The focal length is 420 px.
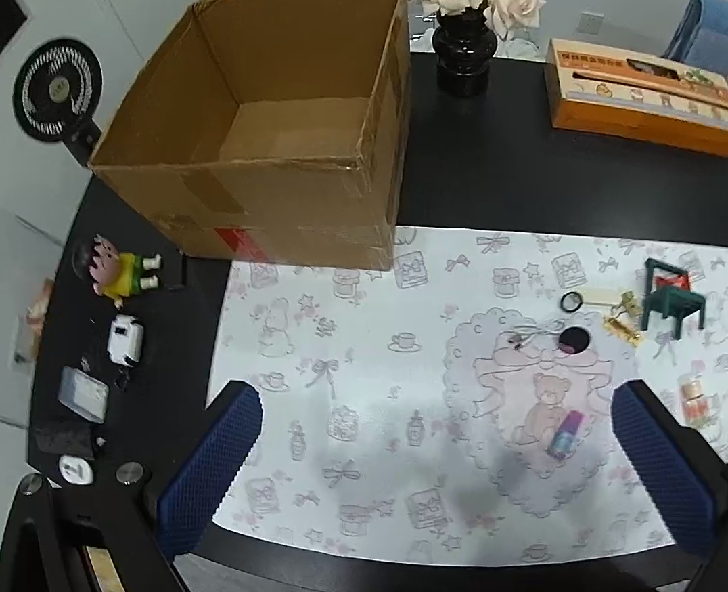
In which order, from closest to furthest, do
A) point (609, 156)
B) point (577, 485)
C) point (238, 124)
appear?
1. point (577, 485)
2. point (609, 156)
3. point (238, 124)

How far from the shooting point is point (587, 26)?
3.425ft

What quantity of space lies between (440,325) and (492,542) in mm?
240

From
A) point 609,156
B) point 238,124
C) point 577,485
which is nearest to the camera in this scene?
point 577,485

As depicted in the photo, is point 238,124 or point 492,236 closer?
point 492,236

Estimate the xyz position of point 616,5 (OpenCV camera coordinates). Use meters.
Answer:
(0.787, -0.950, 0.920)

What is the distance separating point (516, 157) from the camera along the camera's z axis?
0.49 metres

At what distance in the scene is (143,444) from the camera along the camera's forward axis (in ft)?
1.49

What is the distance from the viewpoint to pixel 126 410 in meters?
0.47

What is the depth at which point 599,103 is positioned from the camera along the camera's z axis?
16.36 inches

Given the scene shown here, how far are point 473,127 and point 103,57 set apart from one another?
1.68 metres

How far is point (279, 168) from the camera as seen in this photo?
29.4cm

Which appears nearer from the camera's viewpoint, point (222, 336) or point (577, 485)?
point (577, 485)

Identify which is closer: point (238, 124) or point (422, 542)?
point (422, 542)

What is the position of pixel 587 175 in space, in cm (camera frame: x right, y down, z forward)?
(28.0, -15.2, 45.6)

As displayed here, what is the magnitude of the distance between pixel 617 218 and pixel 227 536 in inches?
23.12

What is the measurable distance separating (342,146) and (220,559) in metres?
0.53

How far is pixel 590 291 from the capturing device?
0.41 meters

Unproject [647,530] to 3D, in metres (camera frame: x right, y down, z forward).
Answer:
(0.279, 0.256, 0.308)

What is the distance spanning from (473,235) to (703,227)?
303mm

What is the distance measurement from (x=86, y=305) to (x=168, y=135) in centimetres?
29.2

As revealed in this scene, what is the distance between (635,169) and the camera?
43.9cm

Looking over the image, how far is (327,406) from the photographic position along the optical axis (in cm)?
43.3
